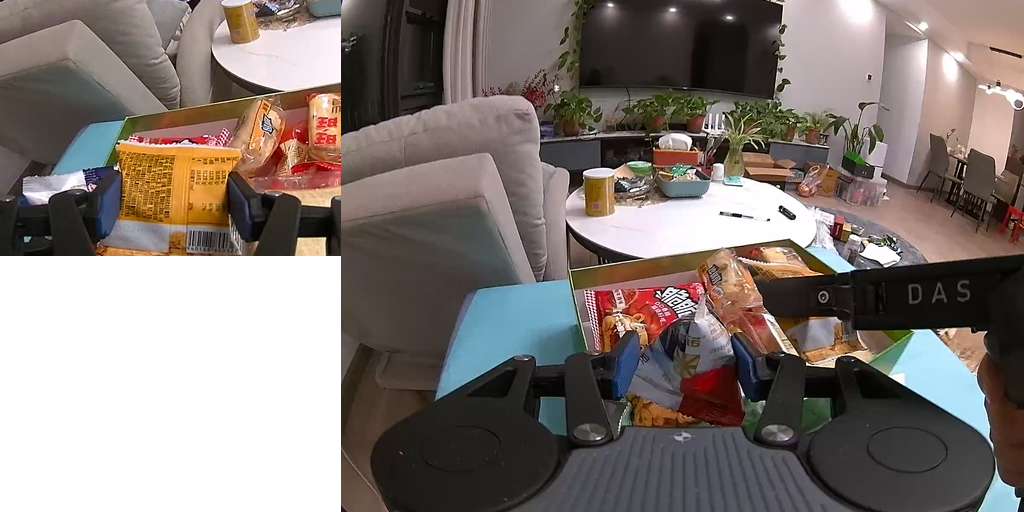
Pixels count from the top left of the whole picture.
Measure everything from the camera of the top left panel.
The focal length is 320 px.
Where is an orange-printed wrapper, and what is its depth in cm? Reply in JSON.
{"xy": [258, 134], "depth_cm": 26.7}
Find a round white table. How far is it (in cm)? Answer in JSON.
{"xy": [321, 61], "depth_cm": 64.6}
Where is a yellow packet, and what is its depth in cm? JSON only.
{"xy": [170, 181], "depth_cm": 13.0}
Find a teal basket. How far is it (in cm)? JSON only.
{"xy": [331, 5], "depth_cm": 79.3}
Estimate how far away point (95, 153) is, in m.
0.448
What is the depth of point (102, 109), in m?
0.532
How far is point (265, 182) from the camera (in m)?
0.237
